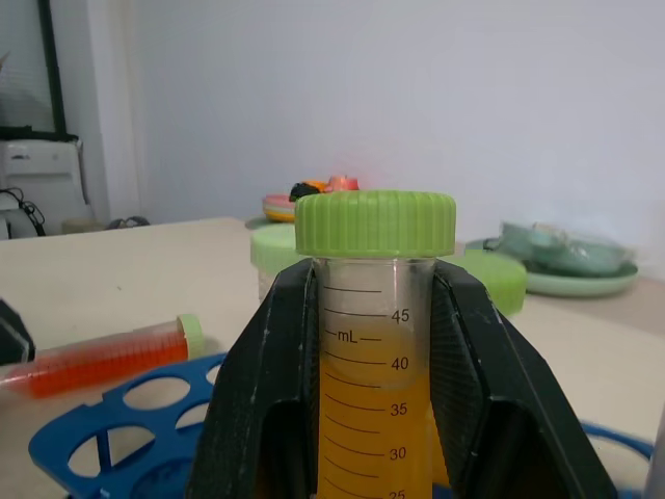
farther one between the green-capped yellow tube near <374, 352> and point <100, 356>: point <100, 356>
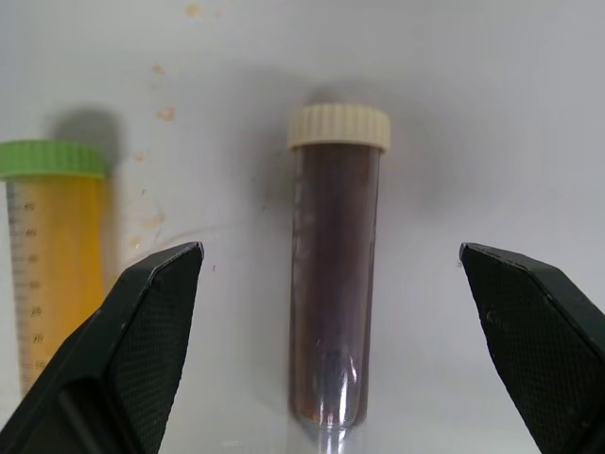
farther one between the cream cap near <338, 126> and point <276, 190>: point <276, 190>
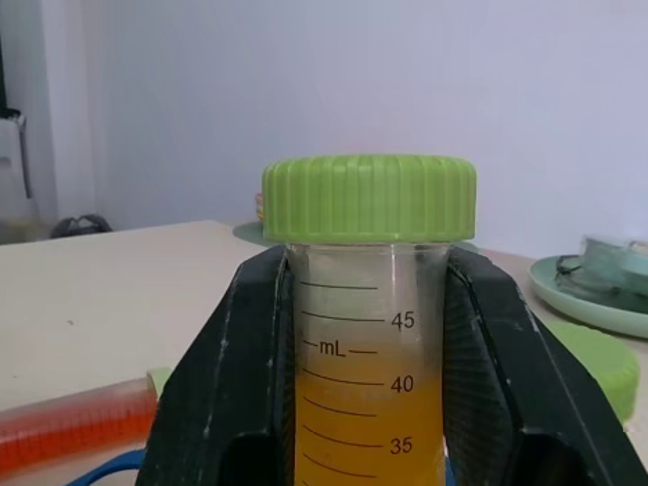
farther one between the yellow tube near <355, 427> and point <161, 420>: the yellow tube near <355, 427>
